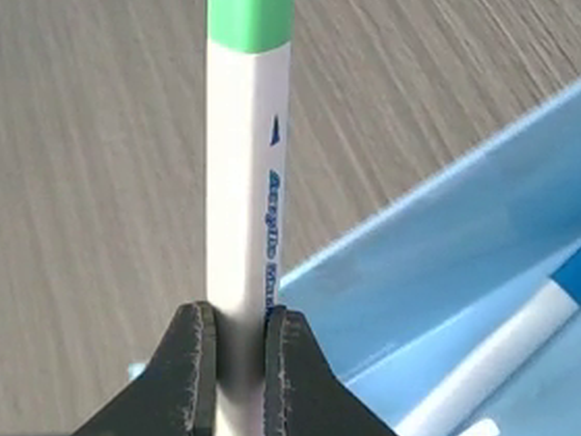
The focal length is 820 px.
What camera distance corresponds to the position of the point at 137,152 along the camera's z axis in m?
0.35

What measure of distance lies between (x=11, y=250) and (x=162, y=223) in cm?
8.6

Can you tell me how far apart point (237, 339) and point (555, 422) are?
0.13 m

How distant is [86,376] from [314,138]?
0.432 ft

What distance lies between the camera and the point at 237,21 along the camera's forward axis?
0.12 metres

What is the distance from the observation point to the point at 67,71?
39.2 centimetres

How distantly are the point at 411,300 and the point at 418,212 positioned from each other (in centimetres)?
4.4

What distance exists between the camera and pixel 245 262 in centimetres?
13.5

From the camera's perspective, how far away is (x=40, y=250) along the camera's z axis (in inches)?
14.17

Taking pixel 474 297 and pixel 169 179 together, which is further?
pixel 169 179

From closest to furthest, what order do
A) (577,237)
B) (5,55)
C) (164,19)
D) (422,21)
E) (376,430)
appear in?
(376,430) < (577,237) < (422,21) < (164,19) < (5,55)

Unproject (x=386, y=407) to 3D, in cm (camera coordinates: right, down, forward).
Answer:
(3.0, 6.0, 25.7)

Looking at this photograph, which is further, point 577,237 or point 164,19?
point 164,19

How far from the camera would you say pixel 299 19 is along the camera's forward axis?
33.3cm

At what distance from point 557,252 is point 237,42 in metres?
0.16

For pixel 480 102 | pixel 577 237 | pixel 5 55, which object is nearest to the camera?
pixel 577 237

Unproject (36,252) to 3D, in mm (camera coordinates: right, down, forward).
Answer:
(-114, 15, 360)

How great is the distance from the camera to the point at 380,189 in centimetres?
28.9

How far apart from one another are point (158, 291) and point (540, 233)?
15.2 cm

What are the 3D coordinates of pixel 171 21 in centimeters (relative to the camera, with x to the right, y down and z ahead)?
(-5.4, -8.9, 36.9)

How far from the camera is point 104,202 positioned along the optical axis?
0.35 meters

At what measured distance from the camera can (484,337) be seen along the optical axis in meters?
0.25

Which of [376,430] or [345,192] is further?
[345,192]
